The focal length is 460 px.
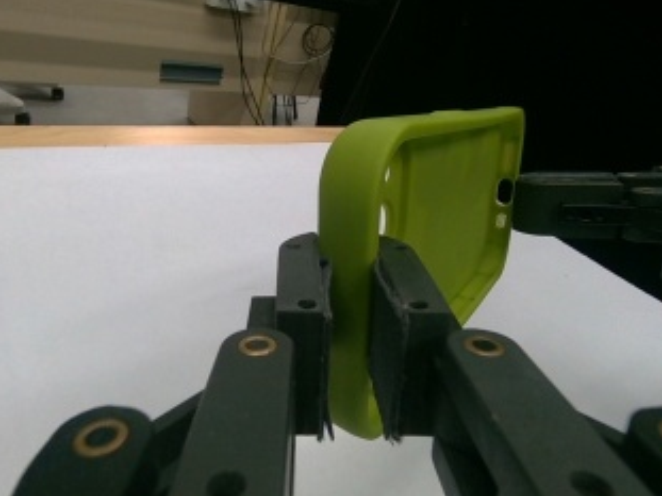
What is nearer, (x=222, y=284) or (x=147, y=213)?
(x=222, y=284)

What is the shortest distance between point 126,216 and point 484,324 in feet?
0.90

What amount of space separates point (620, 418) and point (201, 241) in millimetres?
297

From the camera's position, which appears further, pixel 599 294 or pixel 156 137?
pixel 156 137

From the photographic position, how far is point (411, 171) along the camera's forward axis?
14.3 centimetres

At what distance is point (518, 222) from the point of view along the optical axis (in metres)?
0.22

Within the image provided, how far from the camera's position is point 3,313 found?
23.0 centimetres

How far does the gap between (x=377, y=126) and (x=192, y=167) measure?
35.1cm

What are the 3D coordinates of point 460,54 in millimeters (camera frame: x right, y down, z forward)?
(367, -553, 1344)

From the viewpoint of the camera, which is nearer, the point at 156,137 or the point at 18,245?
the point at 18,245

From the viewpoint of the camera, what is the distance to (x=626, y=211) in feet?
0.64

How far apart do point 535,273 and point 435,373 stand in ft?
1.25

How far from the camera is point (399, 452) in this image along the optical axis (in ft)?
0.77

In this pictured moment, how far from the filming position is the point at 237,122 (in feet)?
5.61

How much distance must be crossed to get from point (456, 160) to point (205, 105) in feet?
6.27

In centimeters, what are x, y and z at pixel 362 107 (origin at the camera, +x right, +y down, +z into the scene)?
(9.7, -44.1, 145.9)

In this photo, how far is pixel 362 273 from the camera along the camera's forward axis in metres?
0.10

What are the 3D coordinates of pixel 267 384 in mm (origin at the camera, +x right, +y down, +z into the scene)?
(-9, 19, 62)

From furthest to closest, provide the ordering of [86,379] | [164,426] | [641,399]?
1. [641,399]
2. [86,379]
3. [164,426]

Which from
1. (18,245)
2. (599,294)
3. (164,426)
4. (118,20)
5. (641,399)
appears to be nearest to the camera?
(164,426)

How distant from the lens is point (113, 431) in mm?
55

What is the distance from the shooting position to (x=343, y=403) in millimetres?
105
